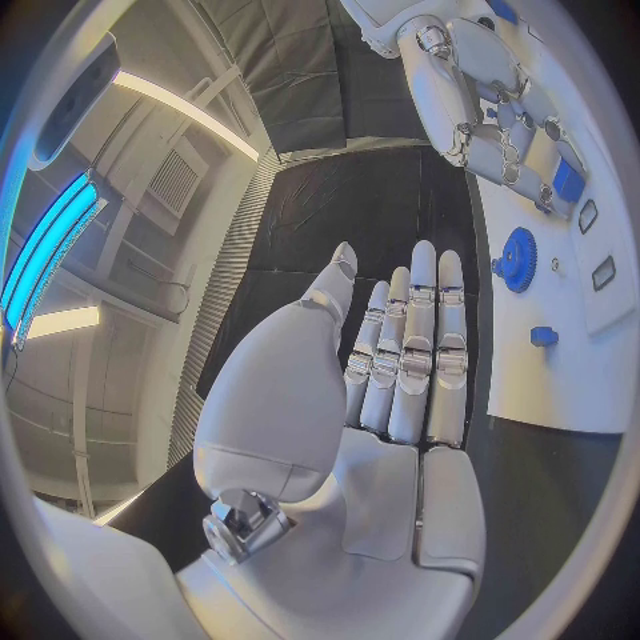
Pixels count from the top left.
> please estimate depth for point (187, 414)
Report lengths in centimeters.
107.1 centimeters
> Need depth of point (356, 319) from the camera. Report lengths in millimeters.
743 millimeters
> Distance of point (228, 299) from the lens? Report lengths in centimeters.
114.9 centimeters
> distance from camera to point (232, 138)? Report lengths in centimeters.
127.7 centimeters
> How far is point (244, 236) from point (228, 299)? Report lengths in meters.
0.414 meters
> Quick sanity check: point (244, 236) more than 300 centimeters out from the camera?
No
